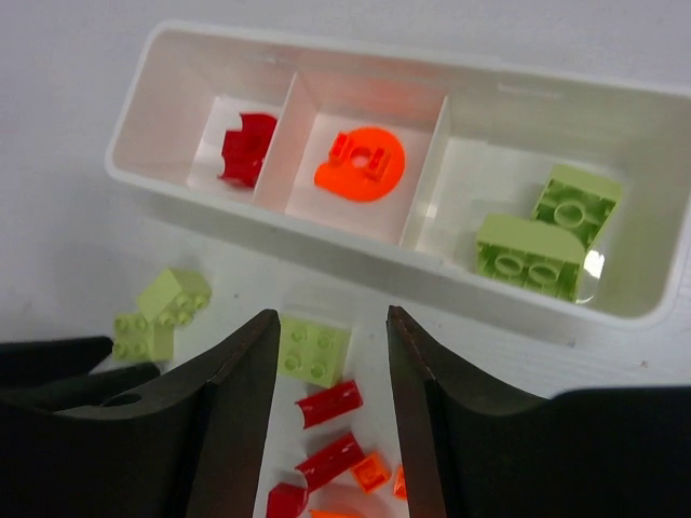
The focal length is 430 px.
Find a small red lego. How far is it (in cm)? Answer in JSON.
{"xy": [341, 398], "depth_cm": 23.8}
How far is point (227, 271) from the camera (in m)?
0.281
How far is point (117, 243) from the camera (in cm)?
31.1
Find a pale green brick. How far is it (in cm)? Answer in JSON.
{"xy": [171, 301], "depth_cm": 25.3}
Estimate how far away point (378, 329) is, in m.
0.247
